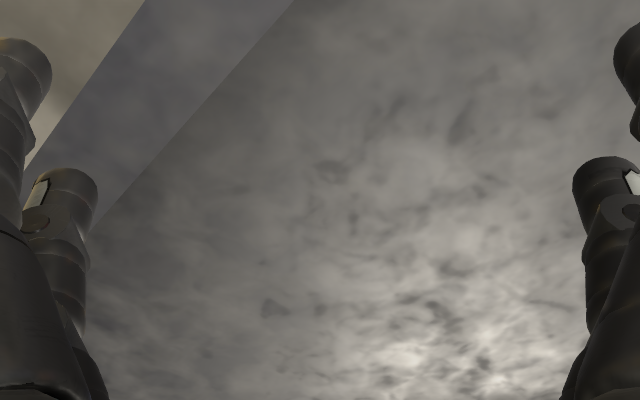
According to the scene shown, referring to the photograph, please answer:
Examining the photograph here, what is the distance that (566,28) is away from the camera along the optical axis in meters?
0.301

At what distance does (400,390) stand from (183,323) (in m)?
0.228

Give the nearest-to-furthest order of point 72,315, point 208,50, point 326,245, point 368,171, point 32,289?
point 32,289
point 72,315
point 208,50
point 368,171
point 326,245

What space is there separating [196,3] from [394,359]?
0.375 meters

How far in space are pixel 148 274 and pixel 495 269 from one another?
283 millimetres

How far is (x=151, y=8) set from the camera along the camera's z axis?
0.244 metres

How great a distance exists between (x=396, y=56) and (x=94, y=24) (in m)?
1.058

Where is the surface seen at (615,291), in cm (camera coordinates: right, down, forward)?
(3.4, 1.1, 6.1)

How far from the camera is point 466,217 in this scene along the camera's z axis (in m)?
0.389

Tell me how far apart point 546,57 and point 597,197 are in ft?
0.696

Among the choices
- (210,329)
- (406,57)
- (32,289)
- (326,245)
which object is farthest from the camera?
(210,329)

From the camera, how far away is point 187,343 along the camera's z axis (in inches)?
19.24

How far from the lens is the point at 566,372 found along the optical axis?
50.6cm

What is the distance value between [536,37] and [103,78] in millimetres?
241

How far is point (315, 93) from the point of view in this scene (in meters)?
0.329

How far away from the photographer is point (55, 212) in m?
0.128

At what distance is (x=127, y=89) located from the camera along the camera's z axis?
26.9 centimetres

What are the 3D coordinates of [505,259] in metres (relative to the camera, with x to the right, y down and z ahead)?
(0.147, 0.047, 0.415)

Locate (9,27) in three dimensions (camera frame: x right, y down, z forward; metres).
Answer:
(-0.695, -0.386, 1.174)

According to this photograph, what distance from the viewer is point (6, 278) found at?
60mm

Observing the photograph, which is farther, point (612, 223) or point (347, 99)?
point (347, 99)

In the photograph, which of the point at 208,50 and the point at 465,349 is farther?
the point at 465,349

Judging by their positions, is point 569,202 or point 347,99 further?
point 569,202
